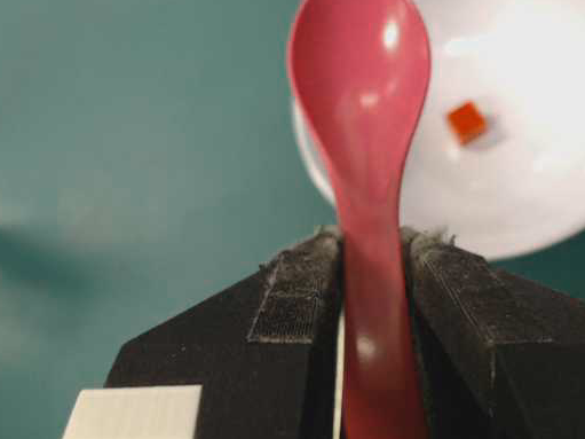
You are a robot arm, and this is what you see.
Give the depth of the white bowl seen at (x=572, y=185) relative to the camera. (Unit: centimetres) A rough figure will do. 32 centimetres
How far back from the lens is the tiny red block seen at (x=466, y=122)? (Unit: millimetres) 345 millimetres
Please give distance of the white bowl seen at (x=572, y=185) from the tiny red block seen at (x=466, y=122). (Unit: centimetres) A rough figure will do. 6 centimetres
